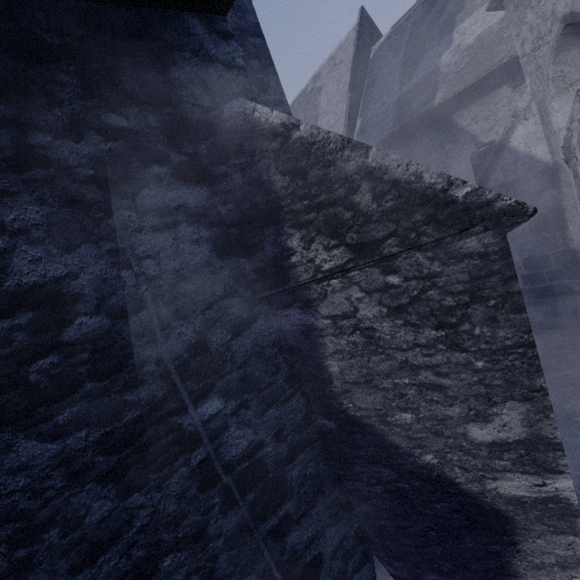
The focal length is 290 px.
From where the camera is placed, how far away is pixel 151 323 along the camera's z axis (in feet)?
5.97

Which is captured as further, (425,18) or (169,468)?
(425,18)

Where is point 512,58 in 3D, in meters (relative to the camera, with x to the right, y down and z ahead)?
(5.50, -5.72, 7.16)

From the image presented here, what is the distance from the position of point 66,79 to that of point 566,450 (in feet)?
26.5

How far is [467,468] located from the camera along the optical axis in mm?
2039

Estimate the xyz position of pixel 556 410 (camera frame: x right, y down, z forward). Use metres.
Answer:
(5.14, 2.33, 5.59)

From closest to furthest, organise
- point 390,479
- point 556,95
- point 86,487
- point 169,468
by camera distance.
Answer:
1. point 86,487
2. point 169,468
3. point 390,479
4. point 556,95

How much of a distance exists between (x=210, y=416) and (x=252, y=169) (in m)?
1.68

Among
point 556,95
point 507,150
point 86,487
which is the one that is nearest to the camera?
point 86,487

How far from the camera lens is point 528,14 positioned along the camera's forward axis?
4410 mm

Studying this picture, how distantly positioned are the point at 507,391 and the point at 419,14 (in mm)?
14527

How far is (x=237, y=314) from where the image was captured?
212 cm

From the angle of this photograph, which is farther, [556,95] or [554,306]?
[554,306]

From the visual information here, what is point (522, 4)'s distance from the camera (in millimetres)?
4465

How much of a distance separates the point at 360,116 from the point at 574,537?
13532 millimetres

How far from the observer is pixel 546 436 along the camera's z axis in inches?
70.4

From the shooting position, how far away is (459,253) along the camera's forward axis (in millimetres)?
1649

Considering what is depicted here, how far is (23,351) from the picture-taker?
150cm

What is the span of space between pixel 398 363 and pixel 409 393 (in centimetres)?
23

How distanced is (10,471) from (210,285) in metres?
1.38

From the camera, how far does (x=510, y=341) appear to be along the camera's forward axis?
66.6 inches

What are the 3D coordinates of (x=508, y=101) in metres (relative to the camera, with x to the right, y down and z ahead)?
(5.67, -4.90, 7.52)

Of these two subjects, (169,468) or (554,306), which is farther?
(554,306)
